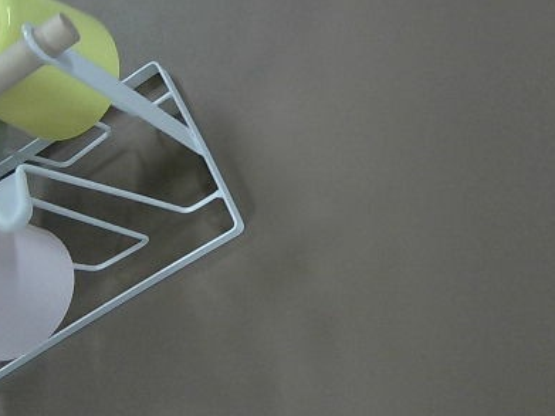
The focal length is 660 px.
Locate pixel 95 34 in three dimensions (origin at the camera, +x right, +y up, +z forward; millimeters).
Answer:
(-100, 95, 366)

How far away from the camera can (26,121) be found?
35.0 cm

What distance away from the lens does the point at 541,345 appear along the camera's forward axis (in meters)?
0.375

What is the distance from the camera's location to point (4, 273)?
0.332 metres

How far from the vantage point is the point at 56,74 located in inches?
13.25

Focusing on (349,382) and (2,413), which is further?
(2,413)

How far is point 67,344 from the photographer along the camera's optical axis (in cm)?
45.8

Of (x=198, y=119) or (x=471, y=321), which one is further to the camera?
(x=198, y=119)

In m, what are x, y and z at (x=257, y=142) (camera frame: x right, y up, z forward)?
(-0.013, 0.044, 0.446)

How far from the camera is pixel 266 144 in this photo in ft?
1.456

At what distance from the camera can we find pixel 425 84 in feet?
1.380

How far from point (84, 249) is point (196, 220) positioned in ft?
0.279

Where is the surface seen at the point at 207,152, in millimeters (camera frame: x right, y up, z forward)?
(-46, 37, 443)

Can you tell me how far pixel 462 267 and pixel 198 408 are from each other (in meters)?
0.189

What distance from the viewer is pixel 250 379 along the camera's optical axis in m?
0.418

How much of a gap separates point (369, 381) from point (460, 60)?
209 millimetres

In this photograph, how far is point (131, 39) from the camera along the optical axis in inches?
19.19

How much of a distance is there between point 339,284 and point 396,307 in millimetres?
38

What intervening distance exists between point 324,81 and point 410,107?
0.061 metres

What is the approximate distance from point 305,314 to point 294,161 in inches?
3.95

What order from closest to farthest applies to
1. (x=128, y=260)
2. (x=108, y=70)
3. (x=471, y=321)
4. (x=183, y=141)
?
(x=108, y=70) < (x=471, y=321) < (x=183, y=141) < (x=128, y=260)

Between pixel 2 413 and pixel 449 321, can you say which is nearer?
pixel 449 321

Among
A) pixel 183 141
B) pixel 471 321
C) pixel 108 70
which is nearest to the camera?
pixel 108 70
